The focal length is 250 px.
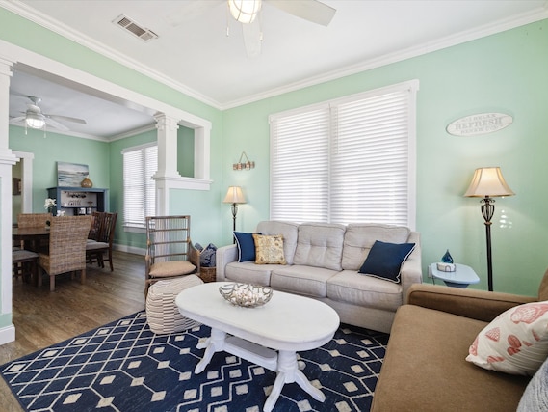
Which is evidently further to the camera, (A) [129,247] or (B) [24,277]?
(A) [129,247]

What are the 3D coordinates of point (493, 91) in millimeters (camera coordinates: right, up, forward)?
(2189, 1146, 2597)

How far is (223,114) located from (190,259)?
104 inches

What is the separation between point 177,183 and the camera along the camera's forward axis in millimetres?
3728

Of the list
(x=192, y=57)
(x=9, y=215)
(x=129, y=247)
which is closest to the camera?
(x=9, y=215)

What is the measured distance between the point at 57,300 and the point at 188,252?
1.59 metres

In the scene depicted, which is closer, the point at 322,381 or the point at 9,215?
the point at 322,381

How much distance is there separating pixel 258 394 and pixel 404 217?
94.2 inches

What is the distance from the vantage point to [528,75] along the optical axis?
8.12 ft

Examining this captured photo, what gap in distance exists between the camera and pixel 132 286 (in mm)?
3551

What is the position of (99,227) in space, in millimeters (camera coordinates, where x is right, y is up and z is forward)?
(-3280, -398, 4620)

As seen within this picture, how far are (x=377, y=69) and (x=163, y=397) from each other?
3.84 metres

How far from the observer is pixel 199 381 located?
5.47ft

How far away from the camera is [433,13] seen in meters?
2.40

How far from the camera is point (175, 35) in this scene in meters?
2.63

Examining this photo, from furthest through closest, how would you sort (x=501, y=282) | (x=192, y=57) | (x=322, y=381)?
(x=192, y=57) → (x=501, y=282) → (x=322, y=381)

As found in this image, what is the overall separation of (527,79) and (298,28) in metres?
2.24

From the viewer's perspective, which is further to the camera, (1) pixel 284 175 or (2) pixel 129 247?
(2) pixel 129 247

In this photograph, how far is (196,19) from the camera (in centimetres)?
242

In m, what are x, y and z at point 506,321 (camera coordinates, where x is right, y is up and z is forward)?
(0.93, -0.47, 1.05)

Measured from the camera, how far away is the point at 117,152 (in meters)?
6.24

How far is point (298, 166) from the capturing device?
3743 millimetres

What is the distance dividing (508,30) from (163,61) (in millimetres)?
3723
